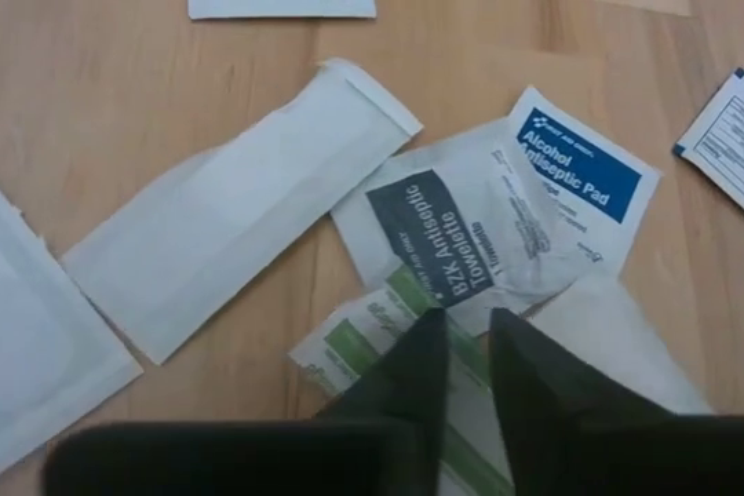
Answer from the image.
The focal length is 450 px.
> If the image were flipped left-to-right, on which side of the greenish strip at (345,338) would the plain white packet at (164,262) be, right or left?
Right
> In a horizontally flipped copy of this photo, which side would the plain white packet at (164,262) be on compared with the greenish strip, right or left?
Right
